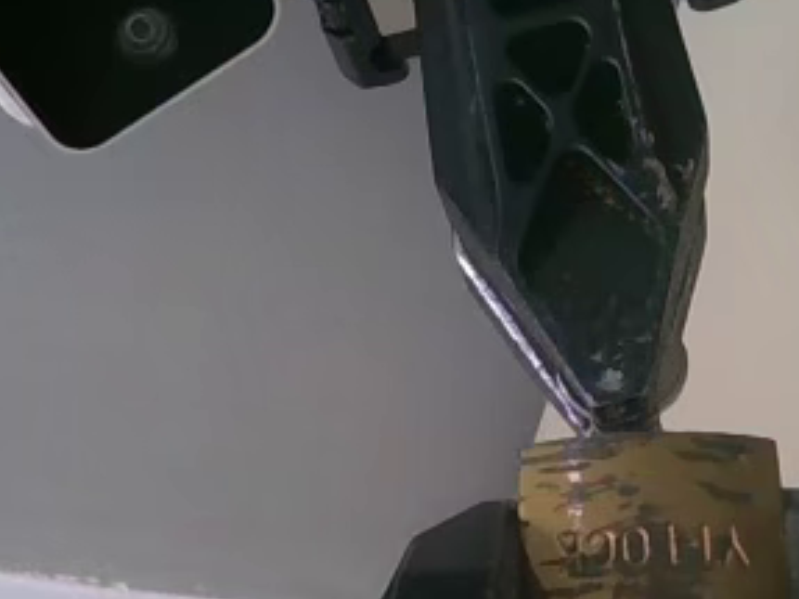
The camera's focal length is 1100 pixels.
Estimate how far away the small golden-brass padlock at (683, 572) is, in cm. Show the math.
True size ≈ 2.2 cm
Edges: (535, 577), (785, 569)
Size in the image = √((785 - 535)² + (577 - 569)²) = 250 px
Depth = focal length × true size / size in the image = 1100 × 2.2 / 250 = 9.7 cm
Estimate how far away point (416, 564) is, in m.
0.086
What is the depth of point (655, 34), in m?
0.116
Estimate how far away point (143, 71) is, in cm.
16.1
